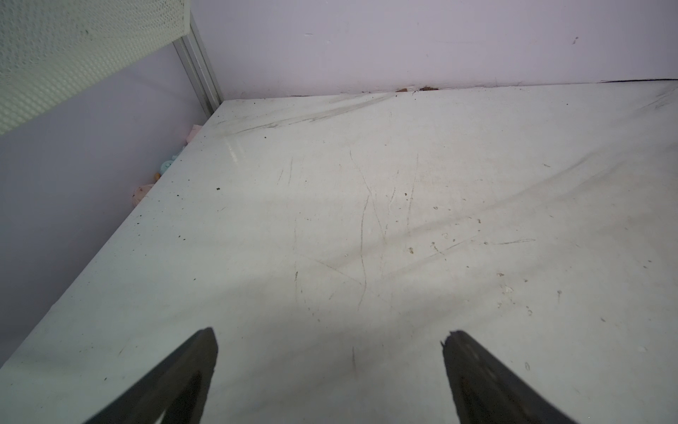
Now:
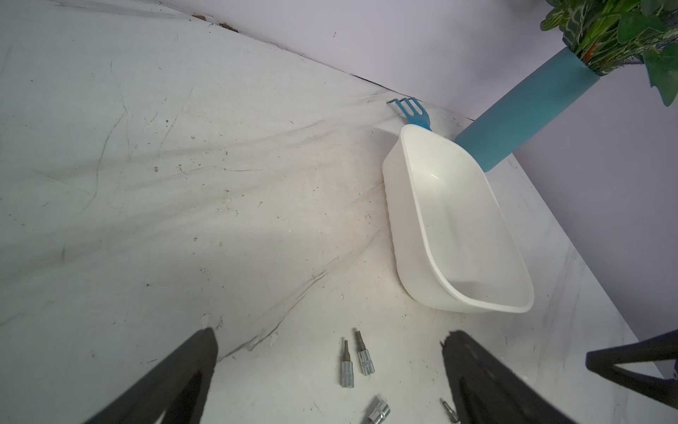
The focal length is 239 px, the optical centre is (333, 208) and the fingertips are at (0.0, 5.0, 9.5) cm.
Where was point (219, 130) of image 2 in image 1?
[460, 193]
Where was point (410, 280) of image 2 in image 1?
out of view
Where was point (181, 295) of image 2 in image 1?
out of view
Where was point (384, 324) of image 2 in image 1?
out of view
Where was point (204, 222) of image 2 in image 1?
[488, 323]
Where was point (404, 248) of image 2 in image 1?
out of view
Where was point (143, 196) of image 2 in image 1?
[408, 286]
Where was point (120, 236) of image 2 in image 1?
[399, 341]
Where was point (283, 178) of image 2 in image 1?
[576, 249]
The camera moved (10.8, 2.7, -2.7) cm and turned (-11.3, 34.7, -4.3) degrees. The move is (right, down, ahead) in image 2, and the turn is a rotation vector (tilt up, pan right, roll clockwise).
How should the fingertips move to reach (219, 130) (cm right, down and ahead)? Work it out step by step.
In image 1: (460, 193)
Lens distortion: small
Corrected for the turn = (460, 193) rotated by (11.3, -34.7, 4.3) degrees = (308, 151)
Shift in x = 308 - 219 = 89 px
Pixels from centre = 308 - 333 = -25 px
Depth = (focal length * move right - pixels from centre * move ahead) / shift = (239 * 10.8 - (-25) * (-2.7)) / 89 = (2581.2 - 67.5) / 89 = 2513.7 / 89 = 28.2 cm
Right of the camera: about -13.5 cm
Down from the camera: about -8.6 cm
Offset = (right, down, depth) - fingertips = (-13.5, -8.6, 28.2) - (0.0, 5.0, 9.5) = (-13.5, -13.6, 18.7) cm
Between the fingers? no
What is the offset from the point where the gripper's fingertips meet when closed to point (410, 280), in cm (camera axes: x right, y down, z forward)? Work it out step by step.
In image 1: out of view, so can't triangulate
Depth by eye: about 26.3 cm
Right of the camera: about 8.5 cm
Down from the camera: about 7.5 cm
Offset = (right, down, depth) - fingertips = (8.5, 7.5, 26.3) - (0.0, 5.0, 9.5) = (8.5, 2.5, 16.8) cm
Between the fingers? no
